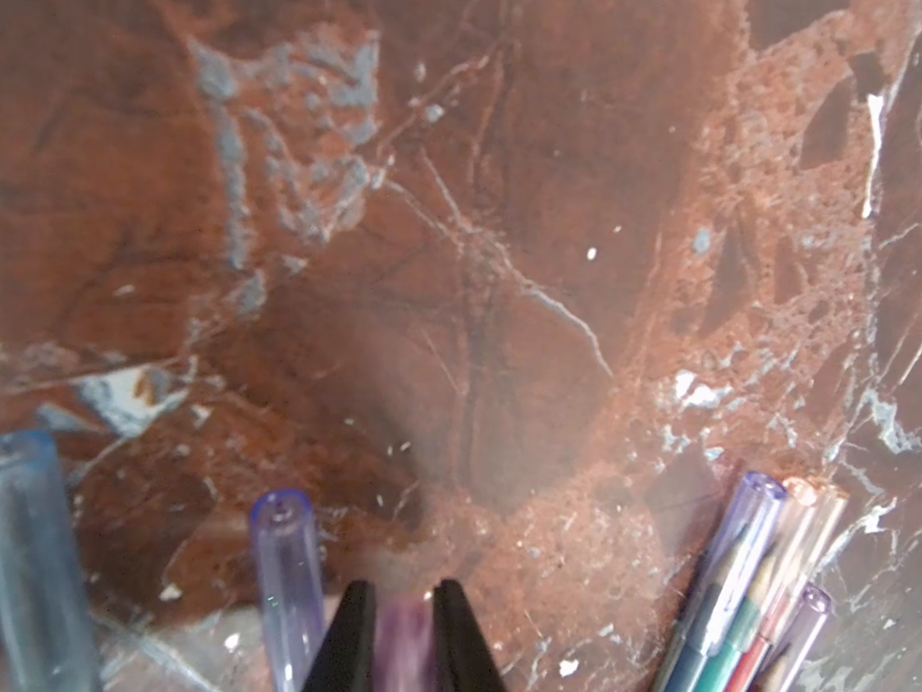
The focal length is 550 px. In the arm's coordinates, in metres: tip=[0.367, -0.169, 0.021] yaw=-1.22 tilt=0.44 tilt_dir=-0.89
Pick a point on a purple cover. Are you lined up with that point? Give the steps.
Purple cover: at (404, 665)
Going straight down, the gripper lands at: (383, 570)
Gap right in the picture ≈ 0.002 m
Gap up in the picture ≈ -0.016 m
Picture right, in the arm's axes = (cos(yaw), sin(yaw)) = (cos(-1.22), sin(-1.22)) = (0.344, -0.939)
Picture up, in the arm's axes = (-sin(yaw), cos(yaw)) = (0.939, 0.344)
Move = gap right × picture right + gap up × picture up = 0.002 × (0.344, -0.939) + (-0.016) × (0.939, 0.344) = (-0.014, -0.007) m
Target = tip + move = (0.367, -0.169) + (-0.014, -0.007) = (0.353, -0.176) m
Length of the move = √((-0.014)² + (-0.007)²) = 0.016 m
Lined up (within 0.02 m)? 0.016 < 0.02, so yes
